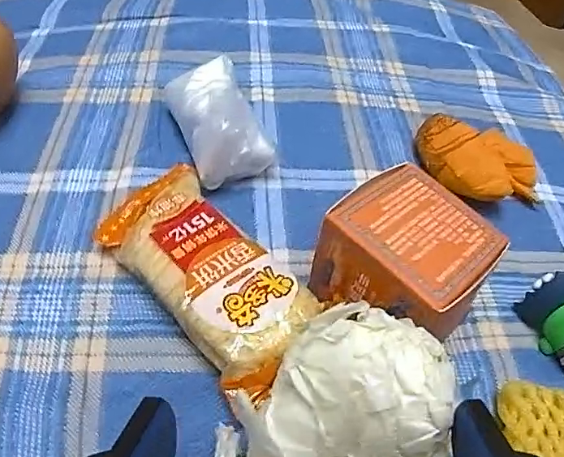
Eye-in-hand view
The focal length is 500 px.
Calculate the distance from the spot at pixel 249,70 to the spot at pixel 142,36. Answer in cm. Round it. 8 centimetres
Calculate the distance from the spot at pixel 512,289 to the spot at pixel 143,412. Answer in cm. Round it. 16 centimetres
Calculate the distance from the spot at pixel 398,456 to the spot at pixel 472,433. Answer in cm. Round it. 2 centimetres
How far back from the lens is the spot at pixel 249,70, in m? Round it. Approximately 0.28 metres.
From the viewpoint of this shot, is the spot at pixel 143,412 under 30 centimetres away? Yes.
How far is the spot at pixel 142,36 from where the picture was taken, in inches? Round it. Depth: 12 inches.
